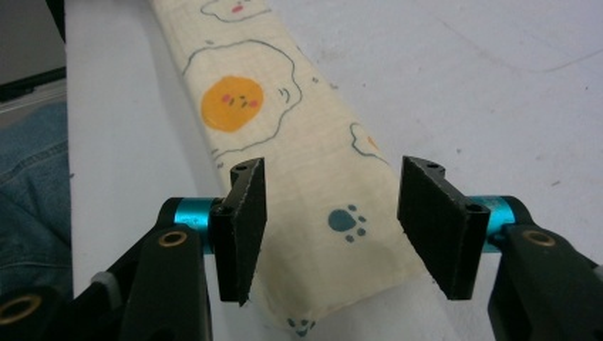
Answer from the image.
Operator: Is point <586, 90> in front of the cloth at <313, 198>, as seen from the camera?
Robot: no
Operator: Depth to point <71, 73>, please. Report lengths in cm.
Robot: approx. 23.3 centimetres
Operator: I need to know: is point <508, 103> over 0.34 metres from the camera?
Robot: no
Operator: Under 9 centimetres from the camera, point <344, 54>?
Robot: no
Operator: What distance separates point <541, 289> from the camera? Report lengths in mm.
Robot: approx. 50 millimetres
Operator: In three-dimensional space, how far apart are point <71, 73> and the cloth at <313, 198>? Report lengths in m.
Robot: approx. 0.233 metres
